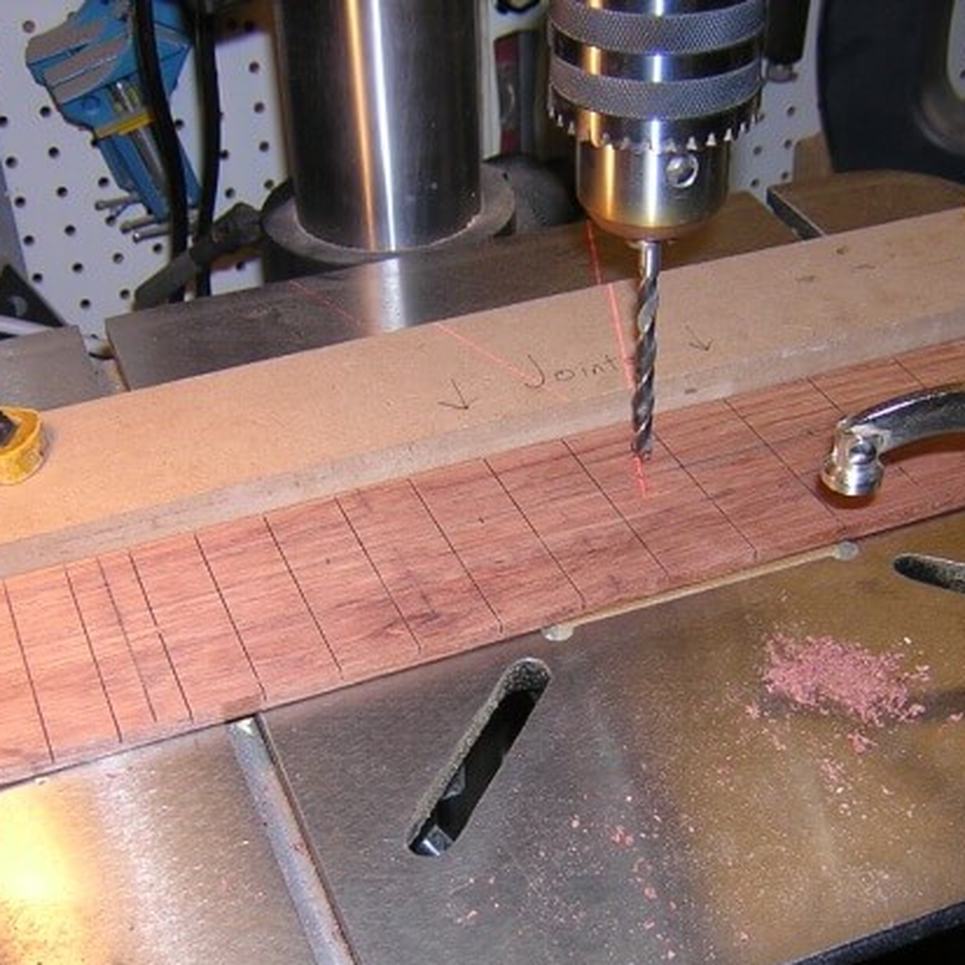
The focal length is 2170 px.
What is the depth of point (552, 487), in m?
0.777
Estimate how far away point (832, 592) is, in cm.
74.1
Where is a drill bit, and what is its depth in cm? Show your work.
Location: (646, 346)
Edge pixels: (641, 459), (650, 241)
Span in pixels = sqrt((650 - 641)^2 + (459 - 241)^2) = 218 px
Real span: about 7.5 cm
Depth = focal length * real span / span in pixels = 2170 * 7.5 / 218 = 74.7 cm
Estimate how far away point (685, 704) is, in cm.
70.1
